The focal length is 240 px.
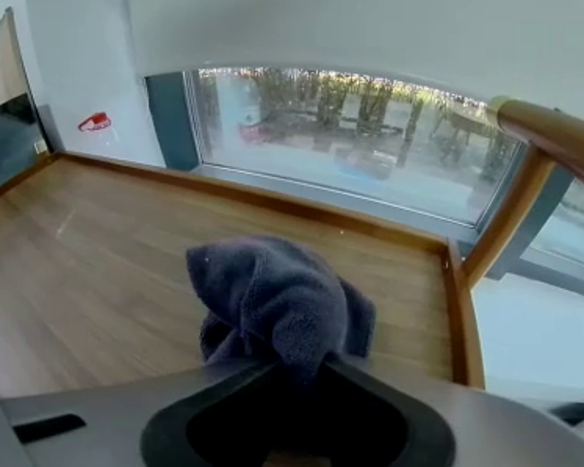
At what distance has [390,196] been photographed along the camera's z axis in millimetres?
628

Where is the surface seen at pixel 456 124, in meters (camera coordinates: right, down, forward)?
(0.378, -0.259, 0.452)

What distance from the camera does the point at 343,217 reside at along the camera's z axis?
0.203 m

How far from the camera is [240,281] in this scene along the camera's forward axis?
110 millimetres

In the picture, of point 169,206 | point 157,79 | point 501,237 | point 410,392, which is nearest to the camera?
point 410,392

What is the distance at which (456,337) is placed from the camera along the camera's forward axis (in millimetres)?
121

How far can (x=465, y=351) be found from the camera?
0.108 meters

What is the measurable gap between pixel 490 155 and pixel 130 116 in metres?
0.896

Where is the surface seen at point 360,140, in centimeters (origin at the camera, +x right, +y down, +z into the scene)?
(18.1, -25.1, 59.4)

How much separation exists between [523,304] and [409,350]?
0.560m

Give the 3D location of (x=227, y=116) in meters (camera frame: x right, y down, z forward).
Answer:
(-0.207, -0.372, 0.708)

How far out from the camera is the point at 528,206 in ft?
0.359

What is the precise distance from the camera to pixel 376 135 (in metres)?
0.567

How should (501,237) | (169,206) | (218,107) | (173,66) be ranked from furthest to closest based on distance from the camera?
(218,107), (173,66), (169,206), (501,237)

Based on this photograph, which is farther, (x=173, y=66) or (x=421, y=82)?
(x=173, y=66)

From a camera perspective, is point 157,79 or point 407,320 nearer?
point 407,320

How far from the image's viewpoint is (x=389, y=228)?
0.192 meters

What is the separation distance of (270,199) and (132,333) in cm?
15.6

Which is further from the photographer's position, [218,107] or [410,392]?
[218,107]

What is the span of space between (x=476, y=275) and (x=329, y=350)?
13.8 centimetres

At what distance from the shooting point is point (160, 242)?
0.193 meters

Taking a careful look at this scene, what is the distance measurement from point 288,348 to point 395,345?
0.076m

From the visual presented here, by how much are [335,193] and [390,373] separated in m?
0.590
